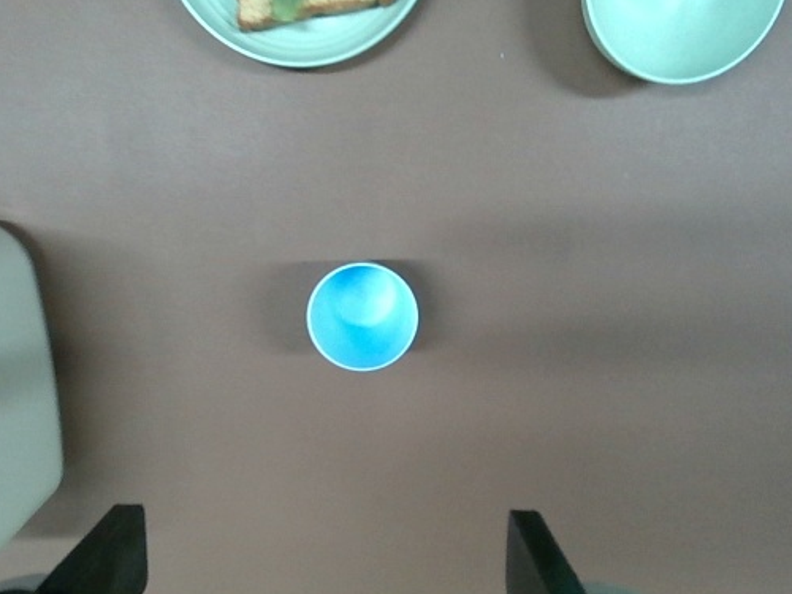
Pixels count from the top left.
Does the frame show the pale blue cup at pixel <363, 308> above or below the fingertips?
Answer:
above
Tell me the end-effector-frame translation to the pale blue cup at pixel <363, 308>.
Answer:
0.7 centimetres right, 3.5 centimetres up, 34.5 centimetres forward
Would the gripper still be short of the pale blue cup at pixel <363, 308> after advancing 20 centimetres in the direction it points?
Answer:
yes
